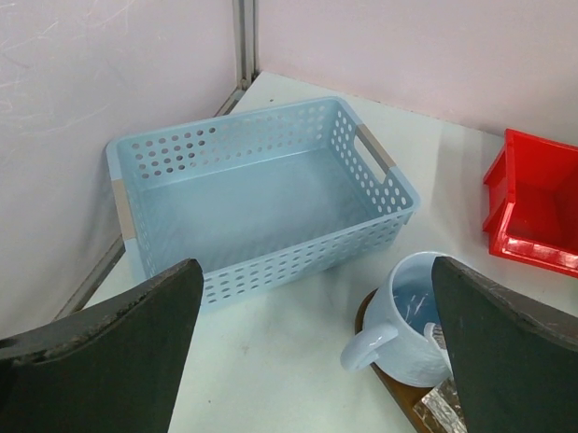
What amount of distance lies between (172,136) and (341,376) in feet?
1.082

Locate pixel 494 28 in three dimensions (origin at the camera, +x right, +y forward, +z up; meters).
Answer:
(0.290, 0.543, 0.266)

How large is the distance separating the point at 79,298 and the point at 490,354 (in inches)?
19.10

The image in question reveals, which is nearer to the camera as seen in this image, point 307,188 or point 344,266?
point 344,266

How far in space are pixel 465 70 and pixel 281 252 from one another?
17.23 inches

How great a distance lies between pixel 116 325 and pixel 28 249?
37.7 cm

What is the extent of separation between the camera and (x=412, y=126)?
0.645 m

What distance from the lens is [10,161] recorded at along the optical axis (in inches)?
14.07

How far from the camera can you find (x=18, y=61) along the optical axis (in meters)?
0.337

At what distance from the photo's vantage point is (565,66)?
1.777ft

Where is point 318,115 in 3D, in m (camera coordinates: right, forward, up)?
(0.042, 0.554, 0.140)

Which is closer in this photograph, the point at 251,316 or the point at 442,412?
the point at 442,412

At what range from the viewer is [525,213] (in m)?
0.531

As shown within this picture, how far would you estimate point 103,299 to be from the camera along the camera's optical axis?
1.423 feet

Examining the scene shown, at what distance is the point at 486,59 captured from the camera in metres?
0.575

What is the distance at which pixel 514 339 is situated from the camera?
83 millimetres

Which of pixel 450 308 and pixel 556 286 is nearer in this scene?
pixel 450 308
